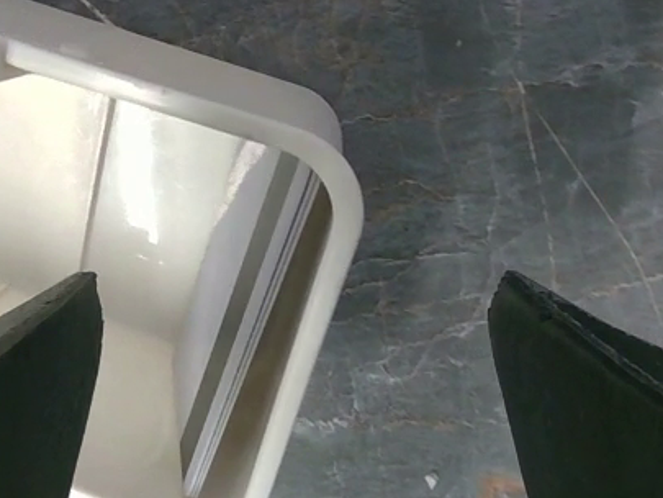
Between the point at <405, 392> and the point at <572, 339>, which is further from where the shot was taken?
The point at <405, 392>.

Quick check: how far is the point at <480, 161> from the point at <112, 67>? A rough figure will do.
94 millimeters.

depth of the point at <315, 49> relative to the point at <112, 67>, how much more
A rough figure will do.
46 millimeters.

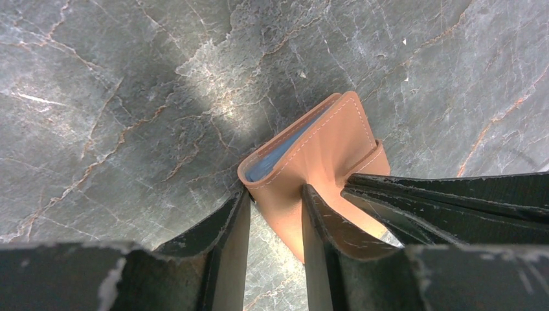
Between the point at <272, 123> and the point at <465, 24>, which is further from where the shot was taken?
The point at <465, 24>.

Quick check: how far is the point at <63, 216> from the point at <123, 181>? A rough figure will do.
27 millimeters.

